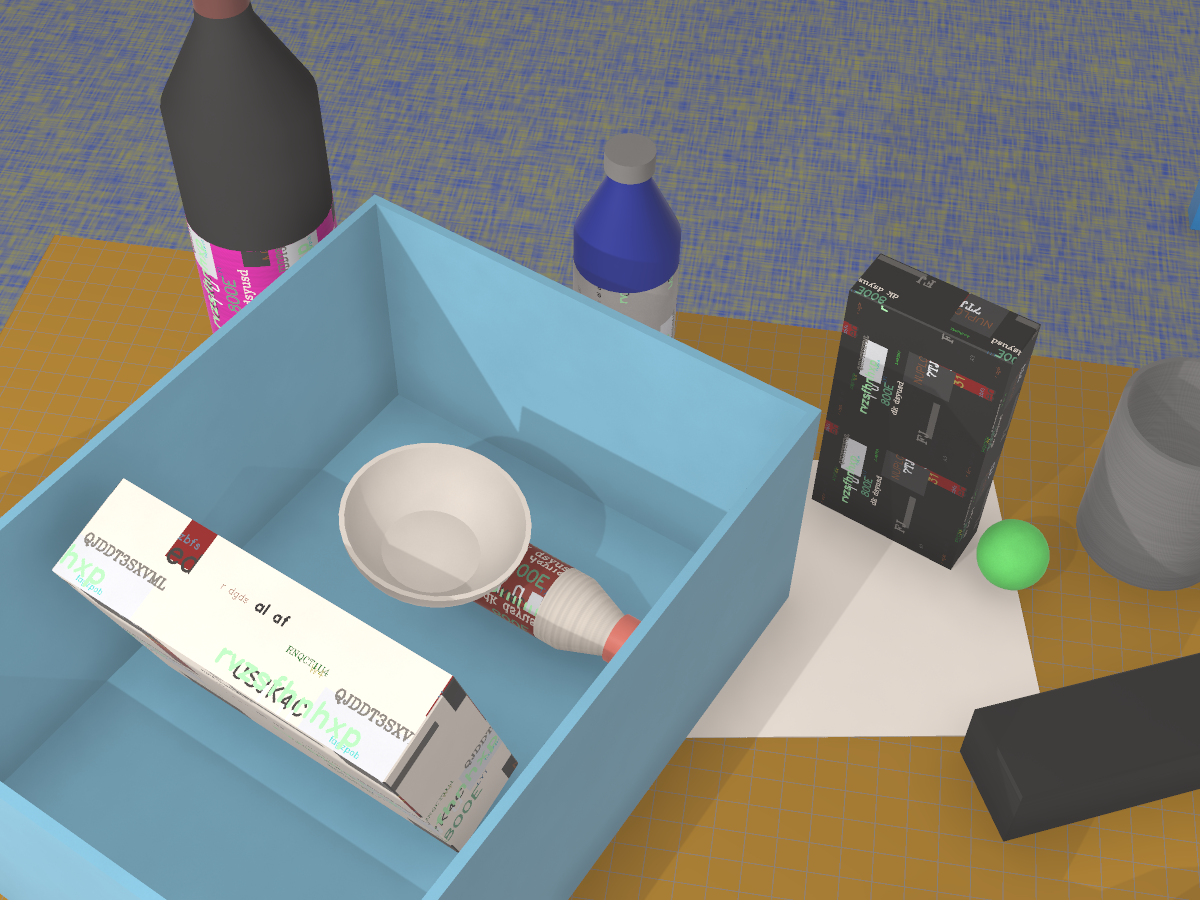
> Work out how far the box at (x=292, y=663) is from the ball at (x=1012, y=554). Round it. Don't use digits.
forty-four centimetres
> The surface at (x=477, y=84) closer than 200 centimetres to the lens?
no
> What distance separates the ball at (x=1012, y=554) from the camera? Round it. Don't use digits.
ninety-seven centimetres
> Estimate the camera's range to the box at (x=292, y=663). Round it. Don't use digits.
seventy-eight centimetres
